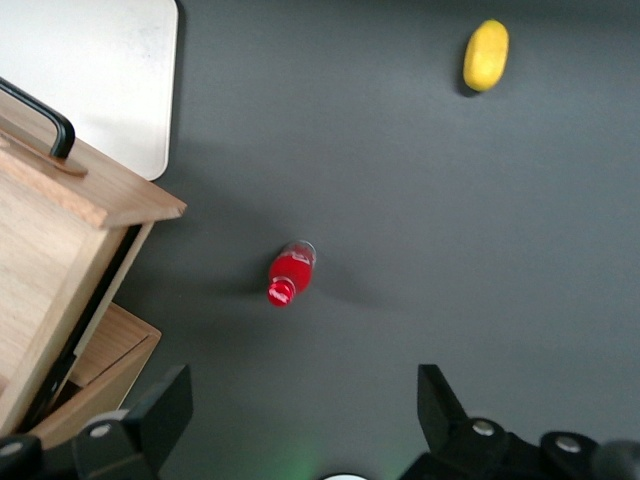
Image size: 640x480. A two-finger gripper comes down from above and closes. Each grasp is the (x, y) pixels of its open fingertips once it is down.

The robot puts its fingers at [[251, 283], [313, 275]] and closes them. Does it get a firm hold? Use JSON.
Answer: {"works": true}

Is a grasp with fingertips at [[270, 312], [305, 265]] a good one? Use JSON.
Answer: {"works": true}

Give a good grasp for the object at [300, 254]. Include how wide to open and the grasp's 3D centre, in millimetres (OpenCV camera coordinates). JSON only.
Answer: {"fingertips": [[266, 271], [308, 288]], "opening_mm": 52, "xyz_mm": [-43, 46, 449]}

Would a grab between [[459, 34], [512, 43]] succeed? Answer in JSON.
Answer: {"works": true}

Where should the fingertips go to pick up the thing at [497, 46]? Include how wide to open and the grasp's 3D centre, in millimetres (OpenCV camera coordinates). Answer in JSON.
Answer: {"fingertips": [[453, 53], [510, 63]], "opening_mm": 81, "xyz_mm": [216, -250, 524]}

